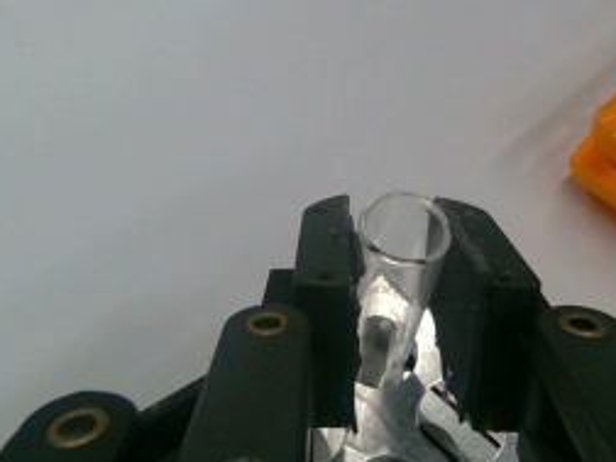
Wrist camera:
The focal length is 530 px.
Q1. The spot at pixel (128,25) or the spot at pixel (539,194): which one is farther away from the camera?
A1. the spot at pixel (128,25)

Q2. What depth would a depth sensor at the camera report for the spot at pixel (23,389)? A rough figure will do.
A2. 18 cm

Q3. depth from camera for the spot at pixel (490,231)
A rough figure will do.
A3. 9 cm

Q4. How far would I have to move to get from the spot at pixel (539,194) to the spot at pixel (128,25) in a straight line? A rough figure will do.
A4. 24 cm

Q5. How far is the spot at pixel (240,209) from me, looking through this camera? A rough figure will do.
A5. 23 cm

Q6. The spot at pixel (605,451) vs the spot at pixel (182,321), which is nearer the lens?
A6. the spot at pixel (605,451)

